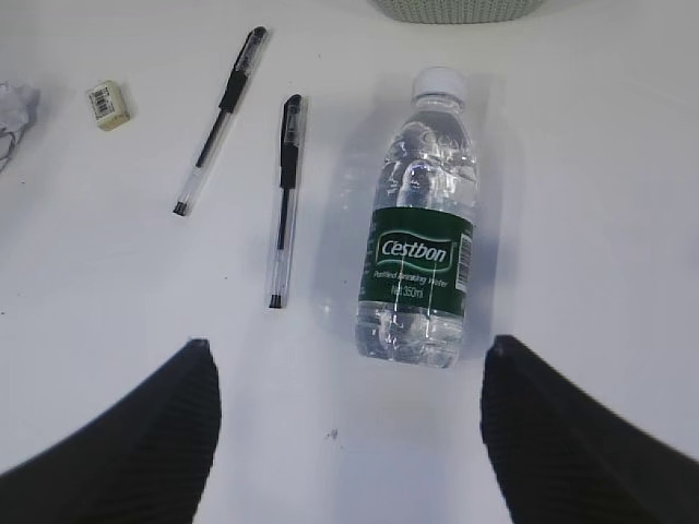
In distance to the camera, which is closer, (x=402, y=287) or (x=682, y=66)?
(x=402, y=287)

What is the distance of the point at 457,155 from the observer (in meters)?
0.303

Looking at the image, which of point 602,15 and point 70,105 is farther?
point 70,105

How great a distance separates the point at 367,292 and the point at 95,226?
0.221 metres

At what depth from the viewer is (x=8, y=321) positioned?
0.389 meters

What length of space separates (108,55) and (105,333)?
217mm

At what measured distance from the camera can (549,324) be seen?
1.044 feet

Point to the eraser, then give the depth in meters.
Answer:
[109,107], 0.398 meters

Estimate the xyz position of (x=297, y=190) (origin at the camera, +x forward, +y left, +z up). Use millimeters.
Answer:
(369, 37, 36)

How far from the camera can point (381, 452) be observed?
0.320 metres

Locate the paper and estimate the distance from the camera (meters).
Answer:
(14, 114), 0.429 meters

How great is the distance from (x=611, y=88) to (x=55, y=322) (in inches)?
15.98

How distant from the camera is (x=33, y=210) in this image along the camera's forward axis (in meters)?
0.405

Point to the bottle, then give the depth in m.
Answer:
(422, 236), 0.286 m

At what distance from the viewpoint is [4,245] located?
403mm

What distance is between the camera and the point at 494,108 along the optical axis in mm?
355

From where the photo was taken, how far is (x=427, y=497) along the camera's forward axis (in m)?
0.310

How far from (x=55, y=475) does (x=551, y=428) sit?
7.1 cm

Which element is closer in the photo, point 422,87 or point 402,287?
point 402,287

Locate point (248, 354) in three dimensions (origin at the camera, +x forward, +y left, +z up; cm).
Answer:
(35.0, 6.7, -7.3)
